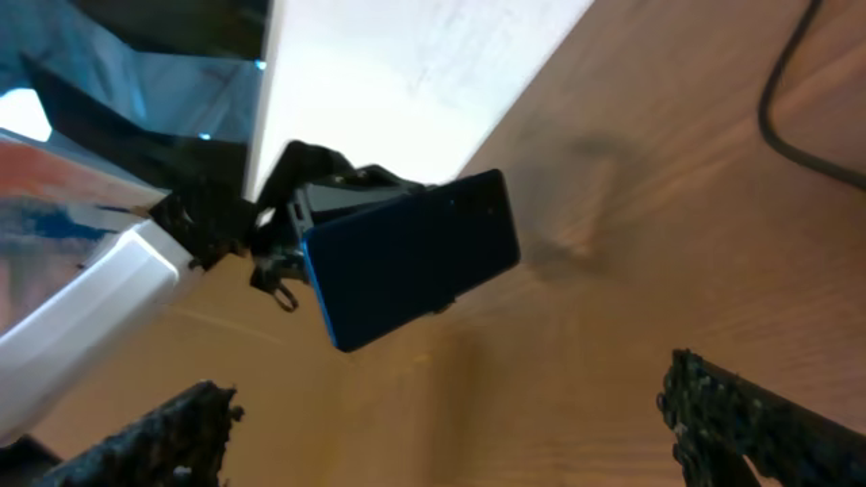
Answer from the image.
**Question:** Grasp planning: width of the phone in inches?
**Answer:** I'd estimate 3.0 in.

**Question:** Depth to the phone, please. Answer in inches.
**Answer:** About 10.6 in.

